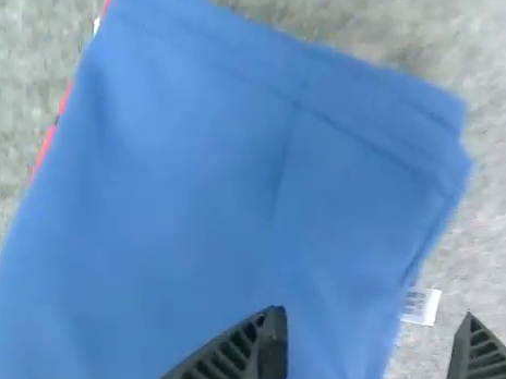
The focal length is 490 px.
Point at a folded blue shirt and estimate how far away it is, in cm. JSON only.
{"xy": [227, 231], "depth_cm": 17.4}
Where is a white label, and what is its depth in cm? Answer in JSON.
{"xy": [421, 303], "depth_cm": 18.7}
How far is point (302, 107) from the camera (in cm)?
17.2
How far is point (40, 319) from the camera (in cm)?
16.4
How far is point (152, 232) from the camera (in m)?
0.170
